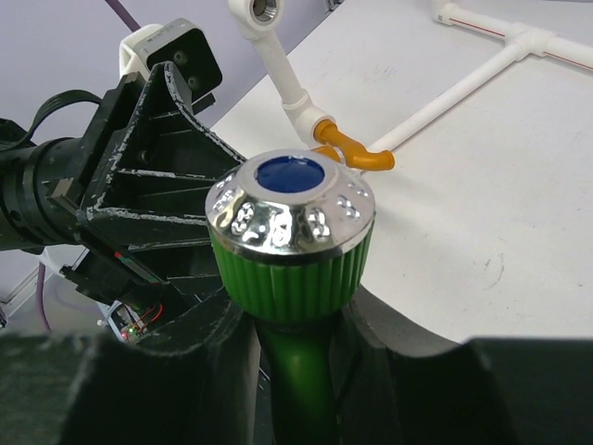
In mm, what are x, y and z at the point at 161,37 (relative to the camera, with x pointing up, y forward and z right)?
(113, 214, -81)

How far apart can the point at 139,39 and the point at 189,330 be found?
0.661 ft

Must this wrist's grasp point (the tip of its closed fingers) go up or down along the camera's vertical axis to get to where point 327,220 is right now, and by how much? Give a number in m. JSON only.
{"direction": "up", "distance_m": 0.019}

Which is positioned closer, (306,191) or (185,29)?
(306,191)

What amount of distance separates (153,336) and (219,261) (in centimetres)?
2.4

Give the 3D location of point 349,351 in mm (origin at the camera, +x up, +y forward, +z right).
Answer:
(-30, 87, 13)

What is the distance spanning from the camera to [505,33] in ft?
1.813

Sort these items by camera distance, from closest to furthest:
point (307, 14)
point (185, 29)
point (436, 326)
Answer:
point (185, 29)
point (436, 326)
point (307, 14)

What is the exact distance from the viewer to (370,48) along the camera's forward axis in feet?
2.298

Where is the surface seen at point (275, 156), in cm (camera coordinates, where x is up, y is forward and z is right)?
(1.9, 9.5, -0.6)

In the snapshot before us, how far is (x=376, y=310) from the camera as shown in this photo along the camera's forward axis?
9.1 cm

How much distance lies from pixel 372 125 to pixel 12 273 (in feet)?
2.397

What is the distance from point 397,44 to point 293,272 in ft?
2.346

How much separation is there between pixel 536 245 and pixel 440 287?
113 mm

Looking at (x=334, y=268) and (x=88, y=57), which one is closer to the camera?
(x=334, y=268)

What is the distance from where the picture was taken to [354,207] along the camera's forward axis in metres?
0.084

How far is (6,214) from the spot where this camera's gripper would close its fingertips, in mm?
157

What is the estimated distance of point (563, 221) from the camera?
1.296 ft

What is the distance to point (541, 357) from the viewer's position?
0.032 metres

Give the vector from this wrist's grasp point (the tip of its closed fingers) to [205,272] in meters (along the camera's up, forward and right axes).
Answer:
(-0.004, 0.022, -0.043)

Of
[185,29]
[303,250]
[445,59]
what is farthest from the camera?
[445,59]

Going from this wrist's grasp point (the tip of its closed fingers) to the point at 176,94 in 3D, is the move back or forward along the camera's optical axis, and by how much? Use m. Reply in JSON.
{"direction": "forward", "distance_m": 0.021}

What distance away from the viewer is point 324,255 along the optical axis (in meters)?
0.078

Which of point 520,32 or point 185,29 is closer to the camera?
point 185,29

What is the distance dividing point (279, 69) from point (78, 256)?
0.330m

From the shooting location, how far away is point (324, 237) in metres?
0.078

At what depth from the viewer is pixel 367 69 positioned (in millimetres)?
670
